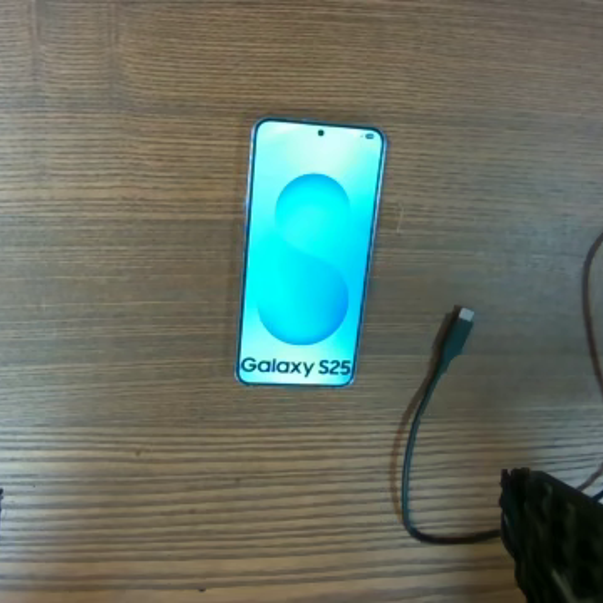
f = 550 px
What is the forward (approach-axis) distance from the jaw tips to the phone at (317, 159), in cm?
~21.5 centimetres
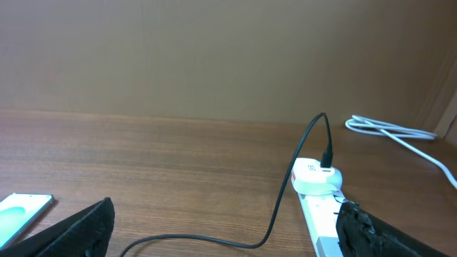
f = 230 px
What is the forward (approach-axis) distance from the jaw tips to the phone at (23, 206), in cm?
~17.2 centimetres
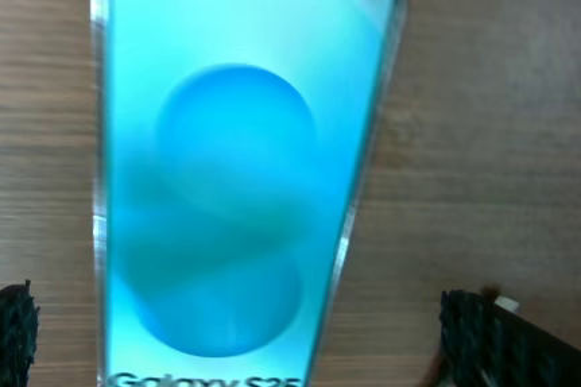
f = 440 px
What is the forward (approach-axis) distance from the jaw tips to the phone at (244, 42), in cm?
~3.5 centimetres
